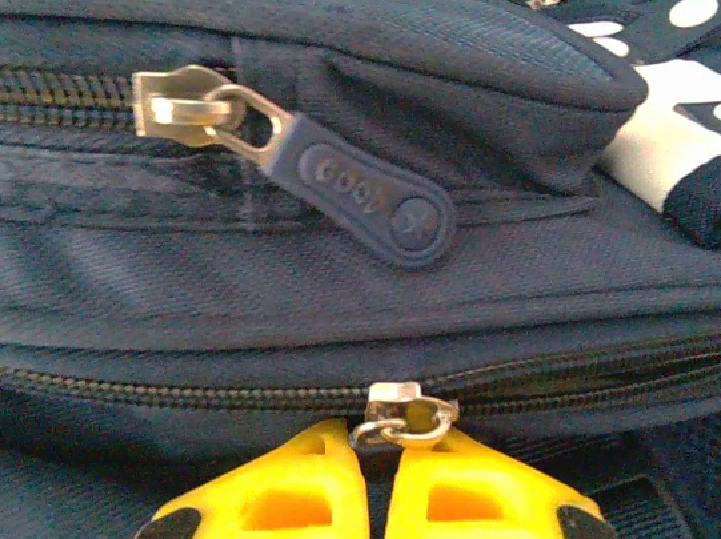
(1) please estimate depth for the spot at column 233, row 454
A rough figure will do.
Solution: 97 mm
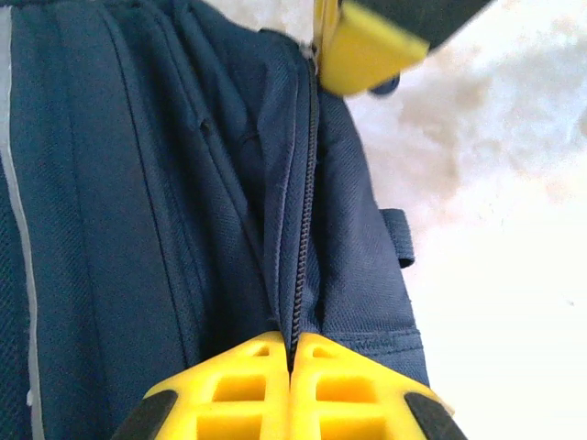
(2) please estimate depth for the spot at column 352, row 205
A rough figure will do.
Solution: 118 mm
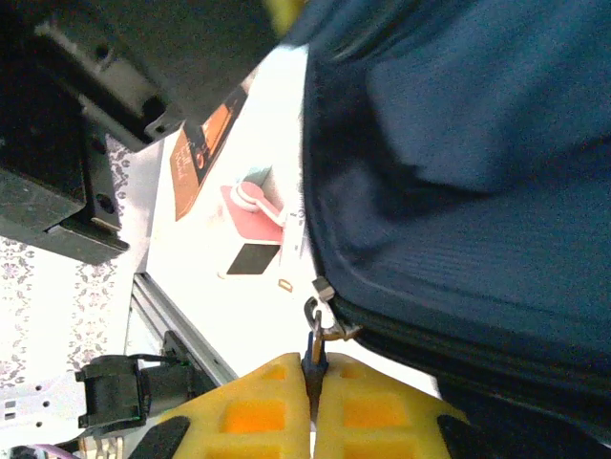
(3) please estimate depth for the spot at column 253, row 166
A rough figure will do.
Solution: 399 mm
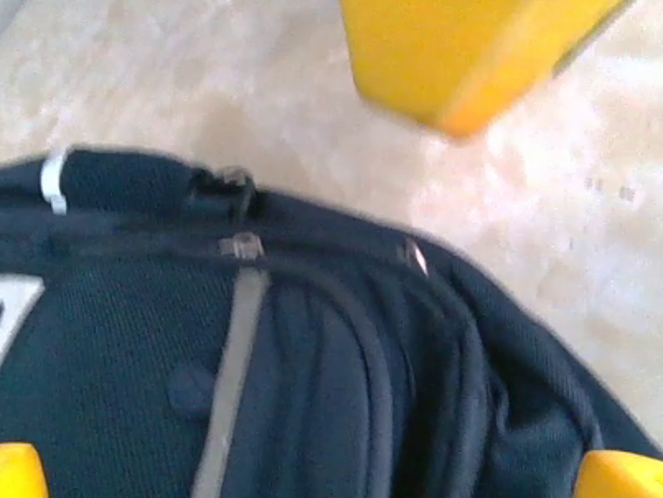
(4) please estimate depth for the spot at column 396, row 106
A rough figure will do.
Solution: 108 mm
